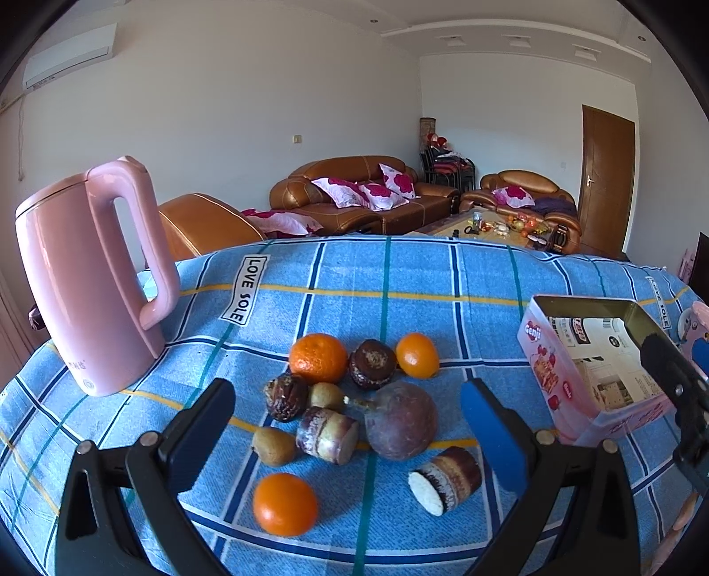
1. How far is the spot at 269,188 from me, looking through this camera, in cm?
Roughly 231.3 cm.
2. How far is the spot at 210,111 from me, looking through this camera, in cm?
Roughly 160.4 cm.
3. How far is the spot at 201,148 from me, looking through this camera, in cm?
Roughly 169.8 cm.
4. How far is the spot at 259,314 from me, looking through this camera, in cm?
Roughly 27.7 cm.
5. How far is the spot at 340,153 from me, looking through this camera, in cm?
Roughly 275.6 cm.
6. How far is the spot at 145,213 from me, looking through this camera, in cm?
Roughly 17.7 cm.
